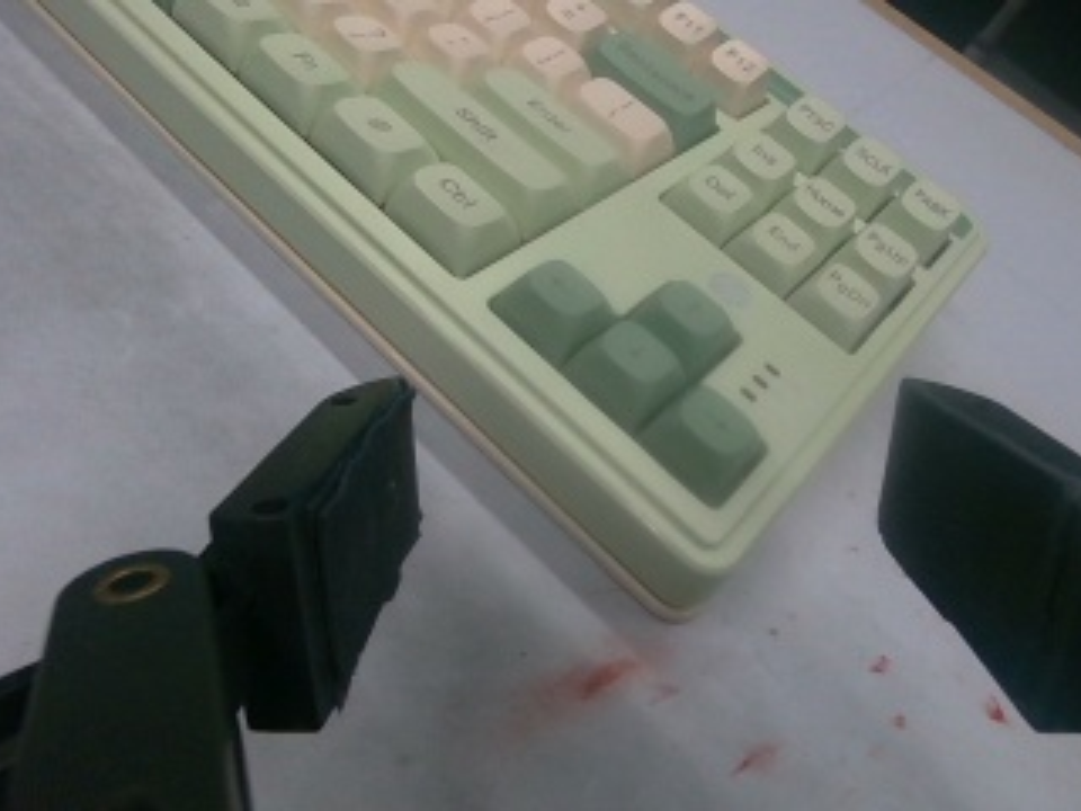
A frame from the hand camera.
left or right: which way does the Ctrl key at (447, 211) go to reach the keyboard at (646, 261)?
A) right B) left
A)
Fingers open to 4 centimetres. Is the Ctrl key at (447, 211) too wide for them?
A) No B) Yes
A)
